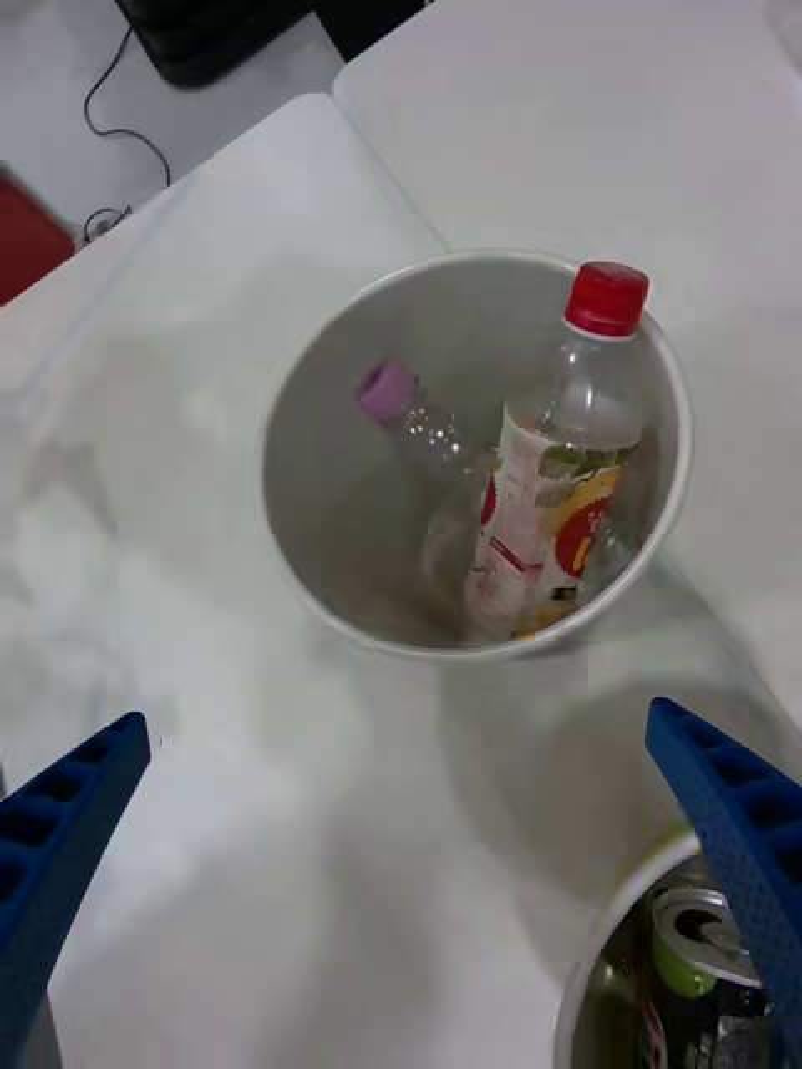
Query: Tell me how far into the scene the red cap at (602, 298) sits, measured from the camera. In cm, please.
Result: 27.4
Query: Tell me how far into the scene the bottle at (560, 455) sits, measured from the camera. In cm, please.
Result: 30.1
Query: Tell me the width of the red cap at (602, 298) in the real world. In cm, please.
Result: 3.0
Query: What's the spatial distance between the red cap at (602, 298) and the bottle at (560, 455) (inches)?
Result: 2.7
